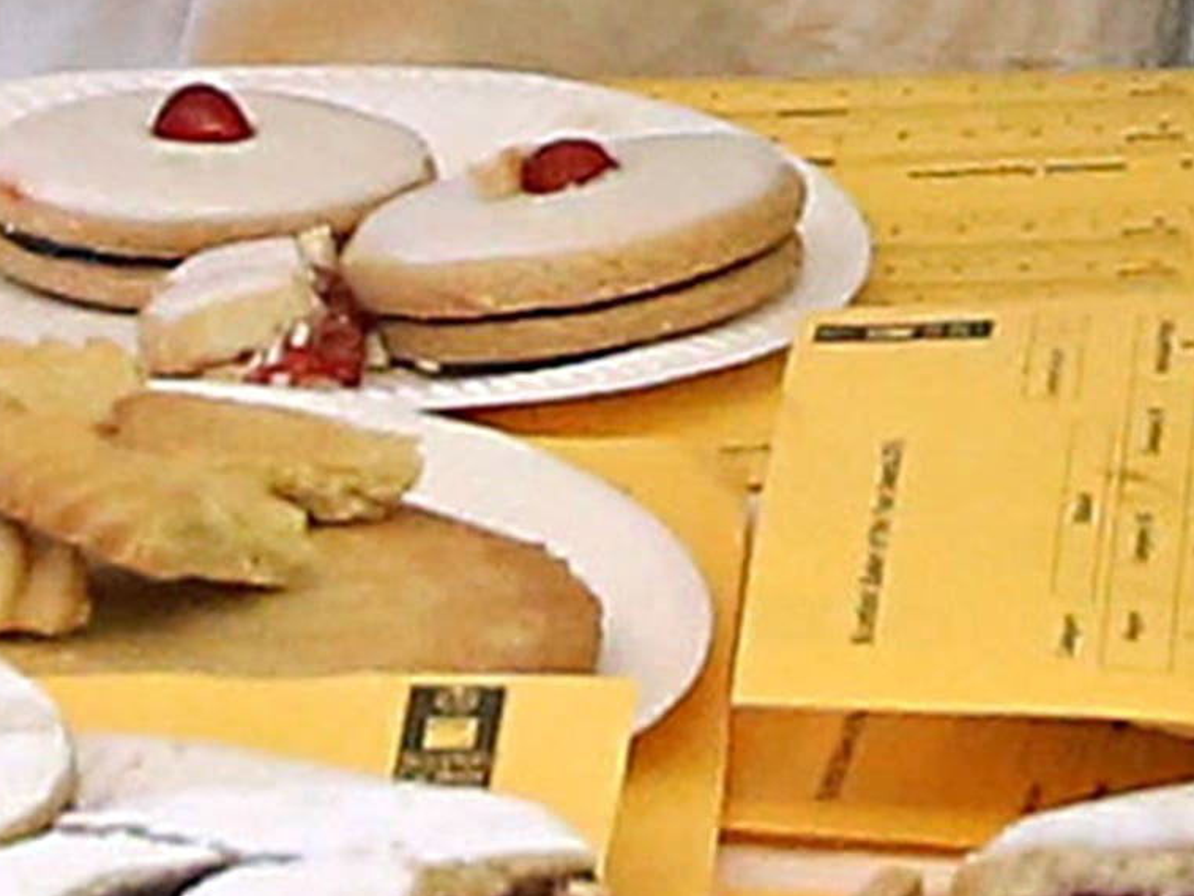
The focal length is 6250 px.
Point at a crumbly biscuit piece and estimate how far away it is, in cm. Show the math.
Position in the image: (352, 611)
Opposite edges: (2, 652), (593, 598)
Size in the image = sqrt((593 - 2)**2 + (652 - 598)**2) = 593 px
Actual size ~ 9.8 cm
Depth = focal length * actual size / size in the image = 6250 * 9.8 / 593 = 103.3 cm
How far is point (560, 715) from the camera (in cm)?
95.5
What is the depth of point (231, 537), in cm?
102.4
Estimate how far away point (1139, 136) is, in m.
1.353
